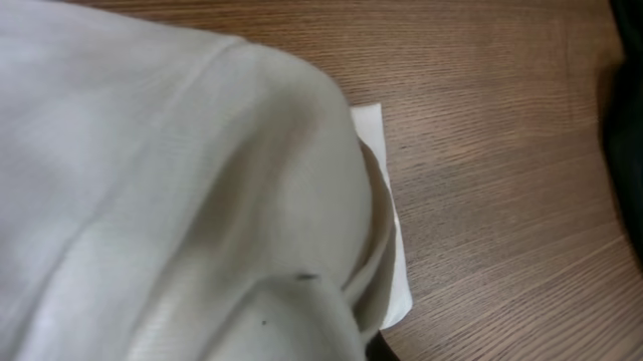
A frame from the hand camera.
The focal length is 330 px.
<question>Depth reading at the surface at (345, 172)? Use a full sentence.</question>
<answer>Seen from the camera, the surface at (345, 172) lies at a depth of 18.6 cm.</answer>
<question>Depth reading at the surface at (36, 86)? Use a full sentence.</question>
<answer>Seen from the camera, the surface at (36, 86) lies at a depth of 13.2 cm.</answer>
<question>Depth reading at the surface at (517, 235)? Use a full sentence.</question>
<answer>Seen from the camera, the surface at (517, 235) lies at a depth of 26.0 cm.</answer>
<question>Depth reading at the surface at (30, 267)? Use a full sentence.</question>
<answer>Seen from the camera, the surface at (30, 267) lies at a depth of 13.0 cm.</answer>
<question>Depth reading at the surface at (116, 235)? Use a full sentence.</question>
<answer>Seen from the camera, the surface at (116, 235) lies at a depth of 14.1 cm.</answer>
<question>Depth reading at the surface at (78, 157)? Use a full sentence.</question>
<answer>Seen from the camera, the surface at (78, 157) lies at a depth of 13.5 cm.</answer>
